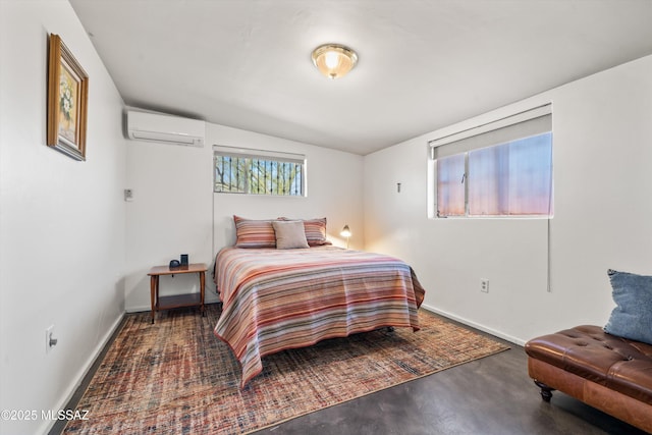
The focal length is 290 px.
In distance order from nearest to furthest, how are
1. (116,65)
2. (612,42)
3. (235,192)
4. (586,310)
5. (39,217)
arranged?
(39,217)
(612,42)
(586,310)
(116,65)
(235,192)

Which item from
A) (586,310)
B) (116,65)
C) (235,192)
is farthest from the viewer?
(235,192)

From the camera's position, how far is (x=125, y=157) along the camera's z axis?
327 cm

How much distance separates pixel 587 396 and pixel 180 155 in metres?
4.12

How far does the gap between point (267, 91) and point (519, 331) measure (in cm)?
312

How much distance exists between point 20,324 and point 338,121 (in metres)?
3.05

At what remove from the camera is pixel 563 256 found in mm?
2199

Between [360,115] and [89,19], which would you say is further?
[360,115]

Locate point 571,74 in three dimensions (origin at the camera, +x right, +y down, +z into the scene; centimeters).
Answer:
(175, -102, 207)

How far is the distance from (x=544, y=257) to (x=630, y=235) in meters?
0.53

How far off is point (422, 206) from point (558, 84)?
1700 millimetres

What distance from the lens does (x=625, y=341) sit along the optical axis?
5.31 ft

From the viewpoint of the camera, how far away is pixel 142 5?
1731 millimetres

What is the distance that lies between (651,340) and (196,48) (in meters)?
3.36

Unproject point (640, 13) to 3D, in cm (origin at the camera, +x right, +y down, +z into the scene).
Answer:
(161, -104, 148)

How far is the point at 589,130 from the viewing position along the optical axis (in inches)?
81.4

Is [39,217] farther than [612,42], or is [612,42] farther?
[612,42]

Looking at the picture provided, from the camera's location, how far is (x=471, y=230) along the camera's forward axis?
2934mm

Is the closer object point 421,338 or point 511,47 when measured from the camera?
point 511,47

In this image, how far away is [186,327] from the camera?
2.85 m

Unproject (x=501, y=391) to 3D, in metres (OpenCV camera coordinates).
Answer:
(1.09, 1.08, 1.80)

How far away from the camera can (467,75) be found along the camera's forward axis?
7.24 feet

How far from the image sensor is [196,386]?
1829 millimetres
